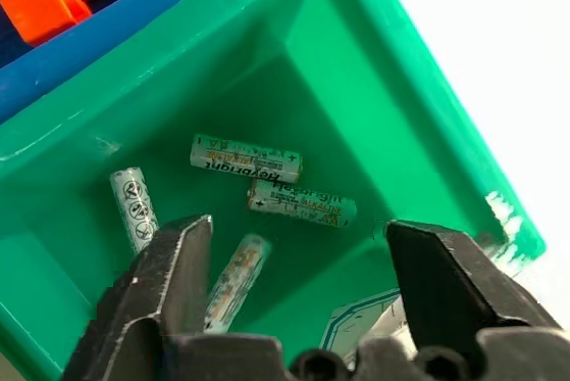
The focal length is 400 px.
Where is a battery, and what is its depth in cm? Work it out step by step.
Position in the image: (216, 154)
Opposite edges: (192, 149), (301, 170)
Span in pixels = sqrt((301 - 192)^2 + (170 - 149)^2) = 111 px
True span ≈ 4.6 cm
Depth = focal length * true span / span in pixels = 400 * 4.6 / 111 = 16.6 cm
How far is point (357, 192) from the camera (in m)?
0.185
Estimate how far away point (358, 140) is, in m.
0.172
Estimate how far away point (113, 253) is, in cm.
17.7
